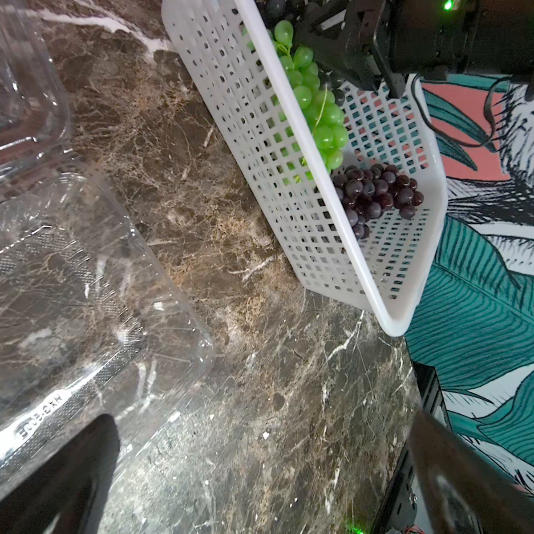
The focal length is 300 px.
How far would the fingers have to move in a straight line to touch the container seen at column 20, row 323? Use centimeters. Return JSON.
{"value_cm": 15.3}
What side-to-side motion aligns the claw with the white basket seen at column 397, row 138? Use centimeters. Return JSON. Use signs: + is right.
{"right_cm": 17.6}
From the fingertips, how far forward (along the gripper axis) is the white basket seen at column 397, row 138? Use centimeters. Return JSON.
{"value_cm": 34.7}
